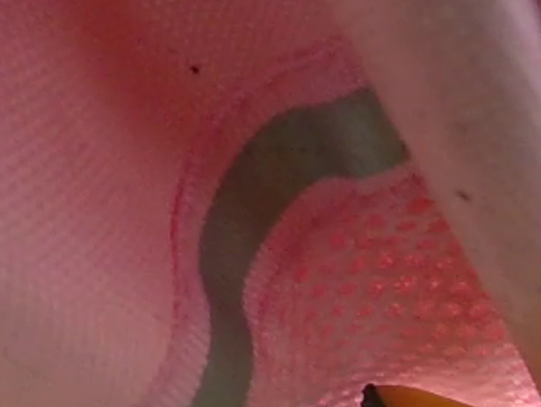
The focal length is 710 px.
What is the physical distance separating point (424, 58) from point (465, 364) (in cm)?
4.4

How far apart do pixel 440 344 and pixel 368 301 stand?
10 millimetres

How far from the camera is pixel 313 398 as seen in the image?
88 mm

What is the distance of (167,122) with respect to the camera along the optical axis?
2.86 inches

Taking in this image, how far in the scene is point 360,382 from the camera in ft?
0.292

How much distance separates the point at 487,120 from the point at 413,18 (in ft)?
0.037

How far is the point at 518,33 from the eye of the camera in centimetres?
5.7

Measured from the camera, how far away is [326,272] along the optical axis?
0.273 ft

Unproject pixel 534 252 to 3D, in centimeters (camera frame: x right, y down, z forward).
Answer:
(2.5, 0.4, 6.8)

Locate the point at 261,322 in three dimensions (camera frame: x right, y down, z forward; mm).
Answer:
(-1, 14, 83)

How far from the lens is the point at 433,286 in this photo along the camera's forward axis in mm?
82

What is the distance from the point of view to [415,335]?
86mm

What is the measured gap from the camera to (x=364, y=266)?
0.083 m

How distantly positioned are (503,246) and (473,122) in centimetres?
1.4

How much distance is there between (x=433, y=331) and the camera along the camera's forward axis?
0.085 metres

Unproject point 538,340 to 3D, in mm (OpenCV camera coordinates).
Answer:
(27, 14, 76)
